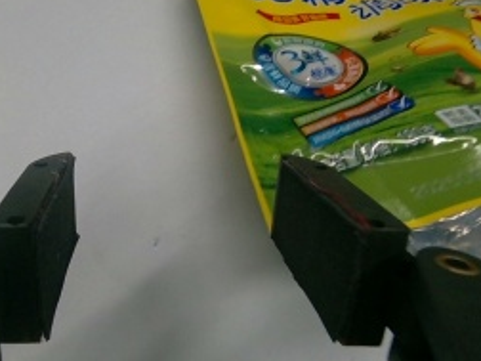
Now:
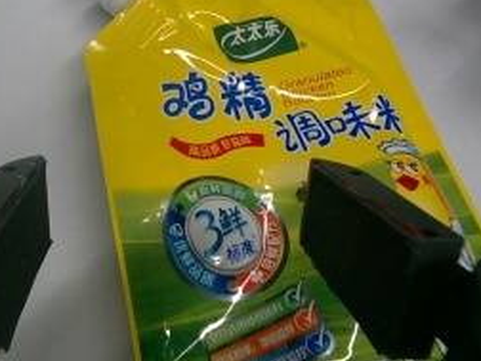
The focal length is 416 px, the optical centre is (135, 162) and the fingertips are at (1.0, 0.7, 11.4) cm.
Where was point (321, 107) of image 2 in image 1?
out of view
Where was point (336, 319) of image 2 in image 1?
[417, 90]
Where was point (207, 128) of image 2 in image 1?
[287, 7]
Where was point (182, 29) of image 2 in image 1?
out of view
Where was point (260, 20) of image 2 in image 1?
out of view
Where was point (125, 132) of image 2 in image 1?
[219, 4]
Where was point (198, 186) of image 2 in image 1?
[282, 38]
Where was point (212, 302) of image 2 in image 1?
[300, 102]
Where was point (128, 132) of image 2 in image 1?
[222, 4]
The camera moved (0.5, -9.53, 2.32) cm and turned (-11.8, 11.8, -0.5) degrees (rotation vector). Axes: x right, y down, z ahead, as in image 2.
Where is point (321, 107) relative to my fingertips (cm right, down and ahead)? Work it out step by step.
Match in image 1: out of view, so can't triangulate
Depth by eye ≈ 16.7 cm
Right of the camera = (x - centre x) * depth / focal length = (321 - 135) * 16.7 / 416 = 7.5 cm
Down from the camera = (y - centre y) * depth / focal length = (107 - 162) * 16.7 / 416 = -2.2 cm
Offset = (right, down, depth) - fingertips = (7.5, -2.2, 16.7) - (1.0, 0.7, 11.4) = (6.5, -2.9, 5.3) cm
Between the fingers? no
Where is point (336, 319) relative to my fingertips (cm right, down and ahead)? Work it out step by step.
Match in image 1: (417, 90)
Lens distortion: small
Corrected for the turn = (417, 90) rotated by (11.8, -11.8, 0.5) degrees = (318, 12)
Disparity in y = 12 - 319 = -307 px
Pixels from centre = 12 - 162 = -150 px
Depth = (focal length * move down - pixels from centre * move ahead) / disparity = (416 * (-9.53) - (-150) * 2.32) / (-307) = (-3964.48 - (-348)) / (-307) = -3616.48 / (-307) = 11.8 cm
Right of the camera = (x - centre x) * depth / focal length = (336 - 135) * 11.8 / 416 = 5.7 cm
Down from the camera = (y - centre y) * depth / focal length = (319 - 162) * 11.8 / 416 = 4.5 cm
Offset = (right, down, depth) - fingertips = (5.7, 4.5, 11.8) - (1.0, 0.7, 11.4) = (4.7, 3.8, 0.4) cm
Between the fingers? no
